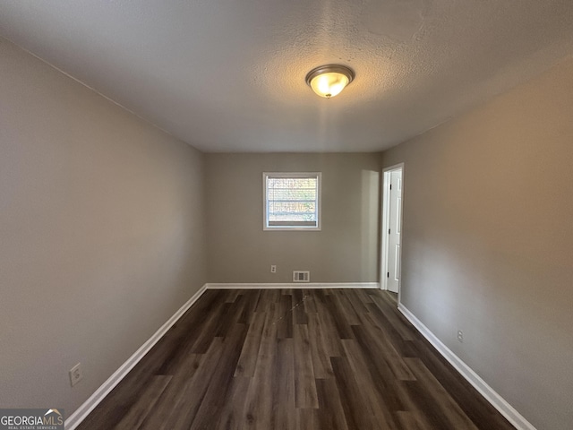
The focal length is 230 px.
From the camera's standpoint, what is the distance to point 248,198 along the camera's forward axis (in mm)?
4129

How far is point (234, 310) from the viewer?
11.0ft

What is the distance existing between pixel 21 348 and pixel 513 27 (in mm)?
2993

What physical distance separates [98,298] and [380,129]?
3153mm

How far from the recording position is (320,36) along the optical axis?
3.78ft

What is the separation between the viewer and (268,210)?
4227mm

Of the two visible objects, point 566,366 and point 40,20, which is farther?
point 566,366

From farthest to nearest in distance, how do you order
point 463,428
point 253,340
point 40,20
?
point 253,340, point 463,428, point 40,20

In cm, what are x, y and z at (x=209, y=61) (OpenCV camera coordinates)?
(-45, -89, 135)

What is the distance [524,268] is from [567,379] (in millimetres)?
638

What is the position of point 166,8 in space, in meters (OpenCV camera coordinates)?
(-0.50, -0.86, 0.98)

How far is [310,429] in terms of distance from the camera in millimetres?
1587

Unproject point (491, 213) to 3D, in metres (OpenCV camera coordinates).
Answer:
(1.64, -0.01, 1.86)

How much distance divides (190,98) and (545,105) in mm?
2435

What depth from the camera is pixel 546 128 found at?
146cm

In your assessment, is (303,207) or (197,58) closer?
(197,58)

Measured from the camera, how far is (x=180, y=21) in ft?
3.43

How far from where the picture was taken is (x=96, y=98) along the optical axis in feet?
5.76

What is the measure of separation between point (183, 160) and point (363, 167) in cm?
290

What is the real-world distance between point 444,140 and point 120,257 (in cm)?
331

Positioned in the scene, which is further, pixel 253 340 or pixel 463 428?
pixel 253 340

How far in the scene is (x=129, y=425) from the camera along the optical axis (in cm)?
161

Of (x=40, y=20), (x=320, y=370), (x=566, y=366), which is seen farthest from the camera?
(x=320, y=370)
